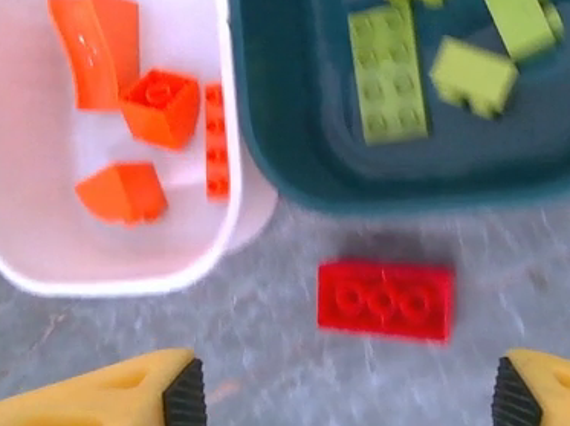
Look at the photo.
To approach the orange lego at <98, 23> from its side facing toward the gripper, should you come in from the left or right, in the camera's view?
right
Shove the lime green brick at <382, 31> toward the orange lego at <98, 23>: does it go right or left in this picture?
left
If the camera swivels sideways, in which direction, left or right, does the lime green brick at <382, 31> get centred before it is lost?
right
